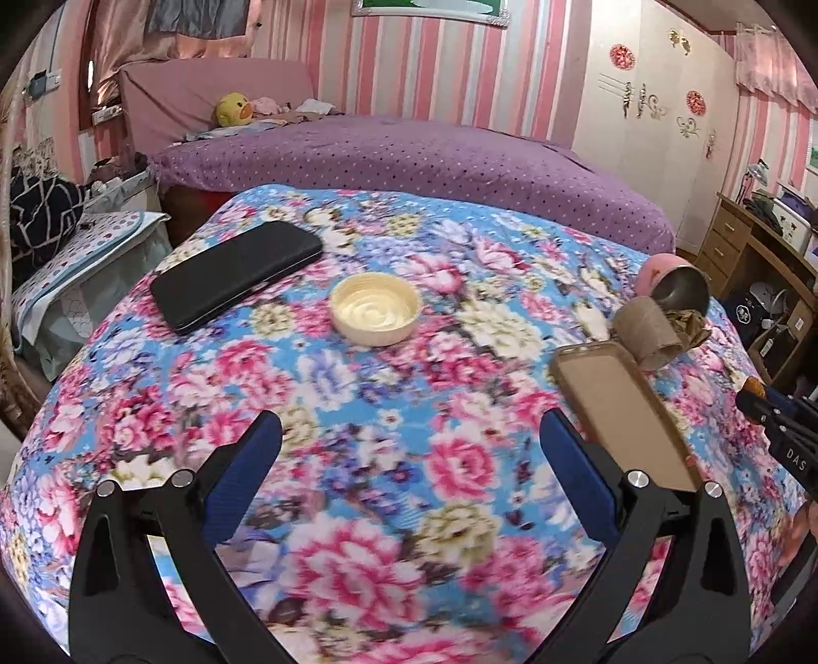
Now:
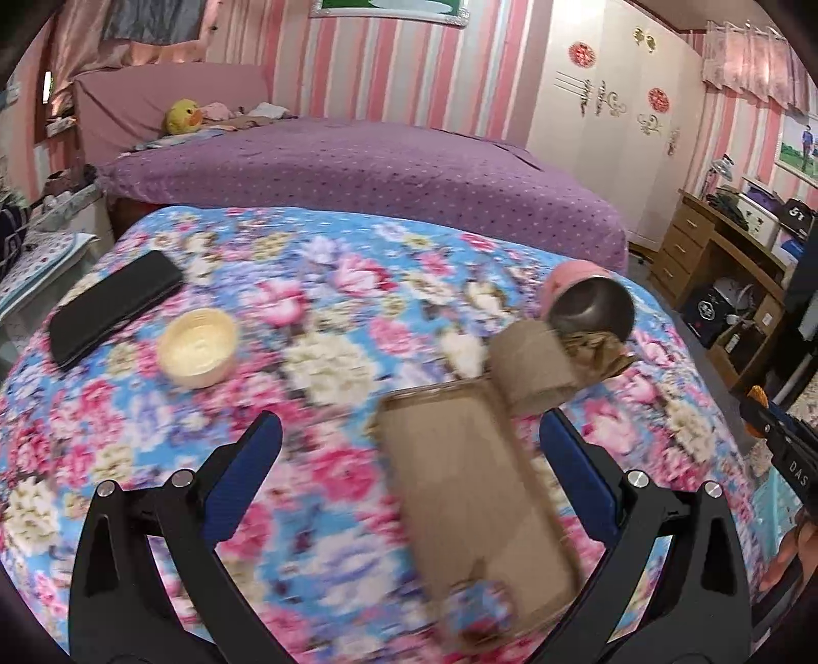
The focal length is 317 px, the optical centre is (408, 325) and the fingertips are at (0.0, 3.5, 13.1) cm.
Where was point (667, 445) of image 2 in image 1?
[734, 404]
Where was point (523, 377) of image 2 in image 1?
[649, 338]
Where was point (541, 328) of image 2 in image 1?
[651, 303]
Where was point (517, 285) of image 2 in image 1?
[614, 273]
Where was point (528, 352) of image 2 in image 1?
[649, 320]
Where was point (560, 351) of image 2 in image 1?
[667, 321]
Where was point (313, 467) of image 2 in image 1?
[517, 407]
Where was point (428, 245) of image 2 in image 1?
[542, 235]
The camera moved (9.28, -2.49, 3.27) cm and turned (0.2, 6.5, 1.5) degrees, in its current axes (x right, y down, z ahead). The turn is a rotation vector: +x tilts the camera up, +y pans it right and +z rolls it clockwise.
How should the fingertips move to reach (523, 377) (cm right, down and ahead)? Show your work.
In image 1: (649, 338)
Lens distortion: too large to triangulate
Estimated depth ≈ 17.5 cm
Right of the camera ≈ 6.7 cm
Down from the camera ≈ 3.1 cm
From the fingertips = (right, down, depth) - fingertips = (6.7, 3.1, 17.5) - (0.0, 3.5, 13.1) = (6.7, -0.4, 4.4) cm
Between the fingers? no
